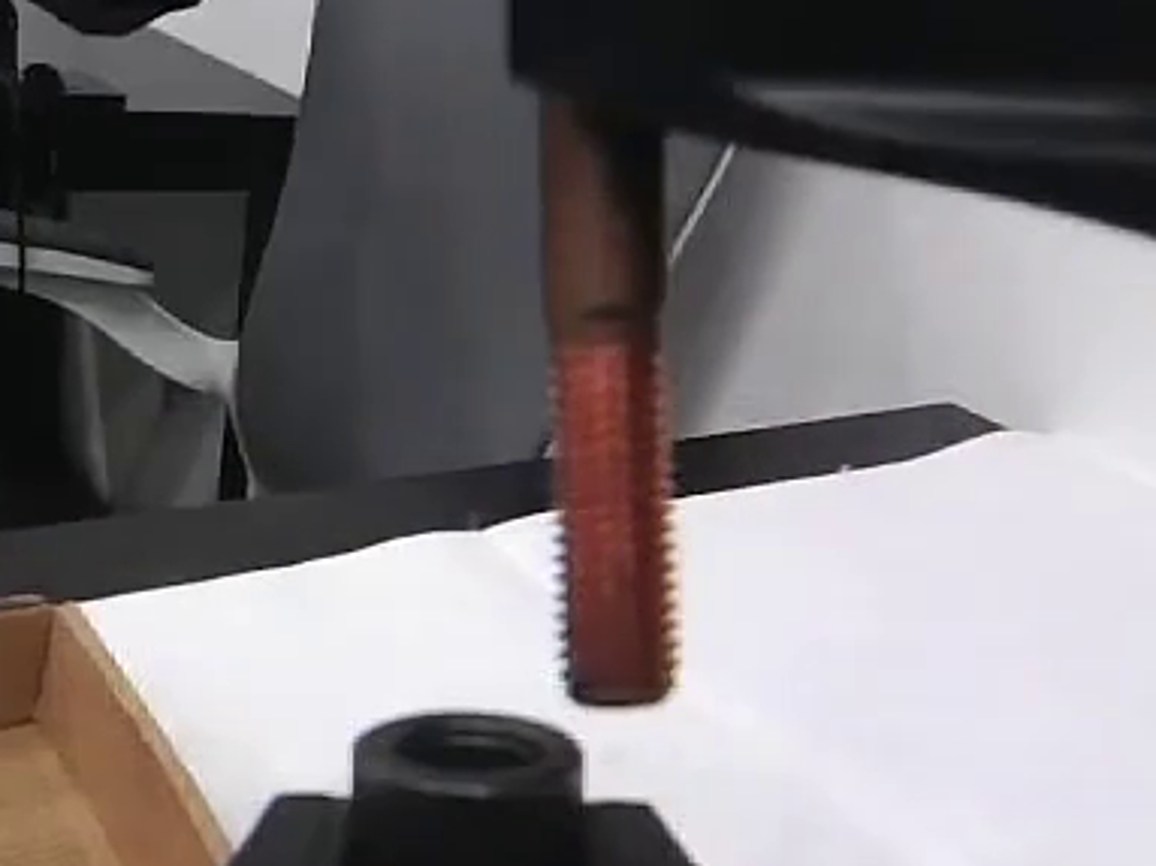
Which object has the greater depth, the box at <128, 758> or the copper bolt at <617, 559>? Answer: the box
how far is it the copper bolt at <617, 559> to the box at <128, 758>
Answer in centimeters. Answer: The distance is about 31.7cm.
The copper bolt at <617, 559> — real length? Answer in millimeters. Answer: I'd put the copper bolt at <617, 559> at 40mm.
